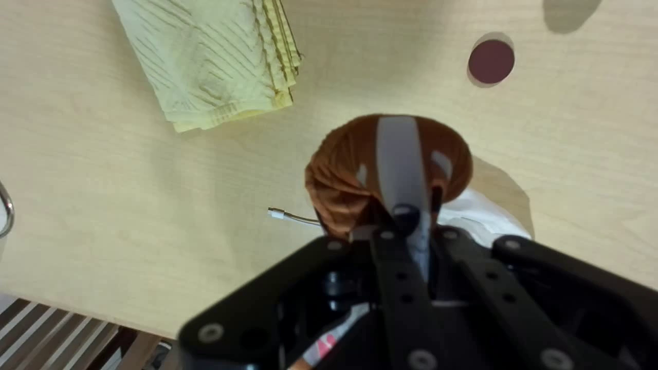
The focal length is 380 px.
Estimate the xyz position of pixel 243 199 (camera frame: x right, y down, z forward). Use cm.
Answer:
(-11.5, 1.7, 49.3)

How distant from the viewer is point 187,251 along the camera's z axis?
54.8 centimetres

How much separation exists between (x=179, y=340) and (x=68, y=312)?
2.572 ft

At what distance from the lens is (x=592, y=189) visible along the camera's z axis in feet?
1.341

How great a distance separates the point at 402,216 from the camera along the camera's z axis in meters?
0.141

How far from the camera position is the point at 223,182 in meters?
0.486

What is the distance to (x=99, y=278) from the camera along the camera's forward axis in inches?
23.87

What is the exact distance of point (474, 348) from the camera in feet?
0.271

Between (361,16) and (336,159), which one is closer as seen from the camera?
(336,159)

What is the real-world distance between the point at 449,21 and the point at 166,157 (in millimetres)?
369

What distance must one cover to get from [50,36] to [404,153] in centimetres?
49.0

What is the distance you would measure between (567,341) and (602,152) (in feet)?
1.314

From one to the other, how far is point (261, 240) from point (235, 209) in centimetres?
5.5

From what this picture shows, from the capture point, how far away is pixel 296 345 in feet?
0.337

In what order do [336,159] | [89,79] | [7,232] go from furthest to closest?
1. [7,232]
2. [89,79]
3. [336,159]

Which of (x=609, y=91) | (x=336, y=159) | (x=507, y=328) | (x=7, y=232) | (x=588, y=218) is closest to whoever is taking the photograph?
(x=507, y=328)

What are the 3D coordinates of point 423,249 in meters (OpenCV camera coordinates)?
(0.033, 0.023, 0.136)

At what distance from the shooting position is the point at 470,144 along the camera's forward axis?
0.412 meters

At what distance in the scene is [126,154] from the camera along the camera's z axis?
49.4 centimetres

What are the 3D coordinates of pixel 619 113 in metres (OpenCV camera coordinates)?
(0.285, -0.072, 0.373)

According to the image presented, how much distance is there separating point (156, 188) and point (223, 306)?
1.532ft

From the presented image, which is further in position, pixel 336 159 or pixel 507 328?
pixel 336 159

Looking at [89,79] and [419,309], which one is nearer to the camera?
[419,309]
